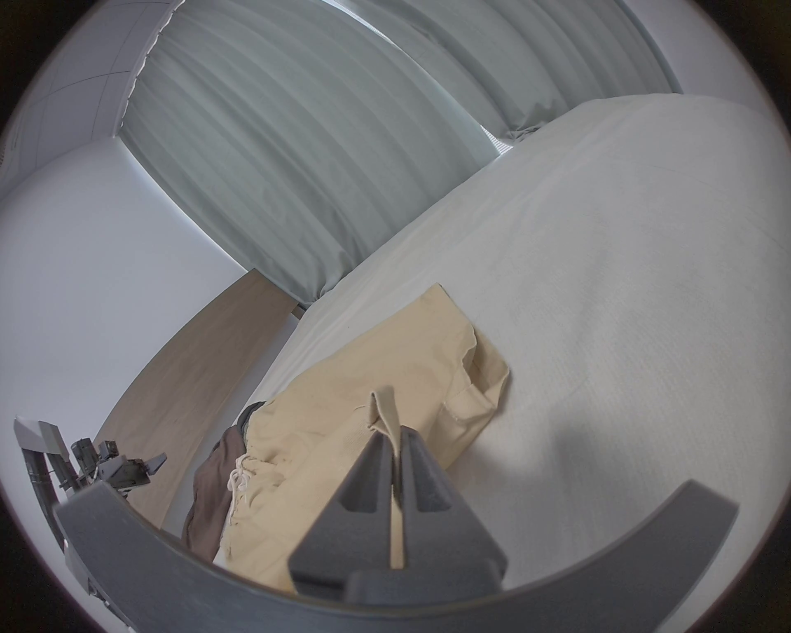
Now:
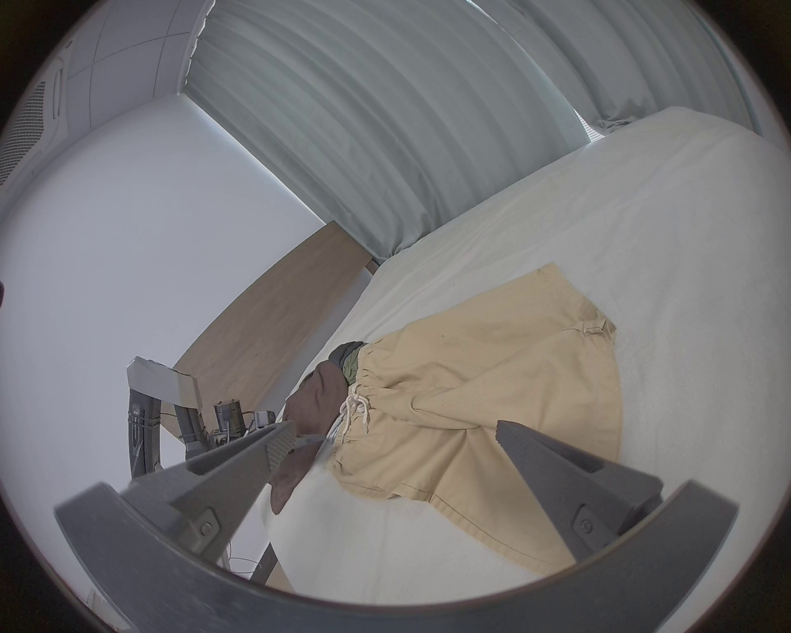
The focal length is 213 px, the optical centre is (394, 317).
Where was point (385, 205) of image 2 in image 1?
[303, 247]
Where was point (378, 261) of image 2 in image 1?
[304, 306]
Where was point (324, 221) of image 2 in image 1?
[246, 269]
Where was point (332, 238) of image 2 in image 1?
[253, 287]
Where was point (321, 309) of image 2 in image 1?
[242, 365]
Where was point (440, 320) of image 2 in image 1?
[312, 375]
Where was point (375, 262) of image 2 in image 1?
[301, 307]
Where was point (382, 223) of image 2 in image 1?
[303, 266]
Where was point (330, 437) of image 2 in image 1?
[232, 513]
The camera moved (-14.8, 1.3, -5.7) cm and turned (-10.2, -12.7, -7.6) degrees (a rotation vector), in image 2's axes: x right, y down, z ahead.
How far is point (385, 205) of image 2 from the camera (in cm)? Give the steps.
Same point in image 1: (303, 247)
Lens distortion: too large to triangulate
Estimated depth ≈ 119.6 cm
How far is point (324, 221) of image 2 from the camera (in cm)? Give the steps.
Same point in image 1: (246, 269)
Lens distortion: too large to triangulate
Estimated depth ≈ 140.0 cm
